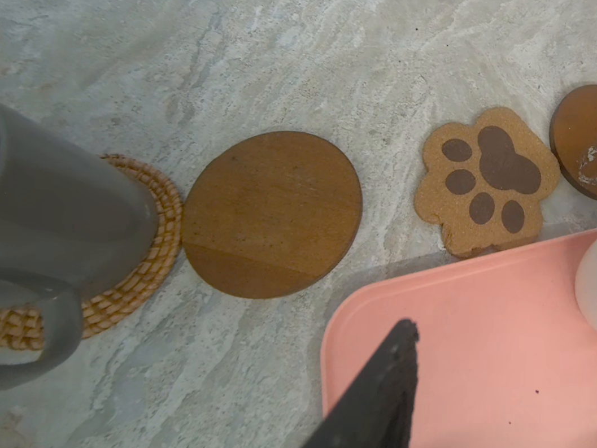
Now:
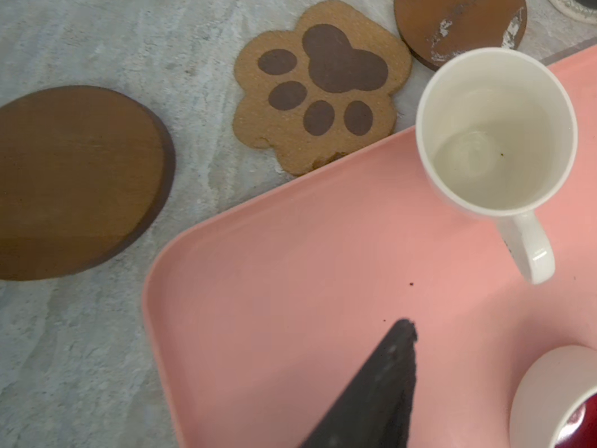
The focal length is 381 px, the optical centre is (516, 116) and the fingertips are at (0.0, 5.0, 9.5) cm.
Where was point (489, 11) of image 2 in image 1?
out of view
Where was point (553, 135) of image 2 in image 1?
out of view
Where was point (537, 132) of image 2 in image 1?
out of view
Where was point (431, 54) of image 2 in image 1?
[579, 174]
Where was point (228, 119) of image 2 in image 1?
[408, 189]
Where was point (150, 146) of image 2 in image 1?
[350, 199]
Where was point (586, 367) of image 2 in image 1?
out of view
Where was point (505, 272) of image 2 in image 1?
out of view
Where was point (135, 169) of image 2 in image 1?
[336, 217]
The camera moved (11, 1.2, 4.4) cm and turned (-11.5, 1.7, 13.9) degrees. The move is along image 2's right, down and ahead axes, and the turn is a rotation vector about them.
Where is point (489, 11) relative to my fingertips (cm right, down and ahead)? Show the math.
Same point in image 1: out of view, so can't triangulate
Depth by eye ≈ 30.6 cm
Right of the camera ≈ -2.2 cm
Down from the camera ≈ -7.9 cm
Offset = (right, down, depth) - fingertips = (-2.2, -7.9, 30.6) - (0.0, 5.0, 9.5) = (-2.2, -12.9, 21.1) cm
Would closing now pinch that exact spot? no
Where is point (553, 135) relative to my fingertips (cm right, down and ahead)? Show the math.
Same point in image 1: out of view, so can't triangulate
Depth by eye ≈ 21.0 cm
Right of the camera = (x - centre x) * depth / focal length = (553 - 516) * 21.0 / 381 = 2.0 cm
Down from the camera = (y - centre y) * depth / focal length = (135 - 116) * 21.0 / 381 = 1.0 cm
Offset = (right, down, depth) - fingertips = (2.0, 1.0, 21.0) - (0.0, 5.0, 9.5) = (2.0, -4.0, 11.5) cm
Would closing now pinch that exact spot? no
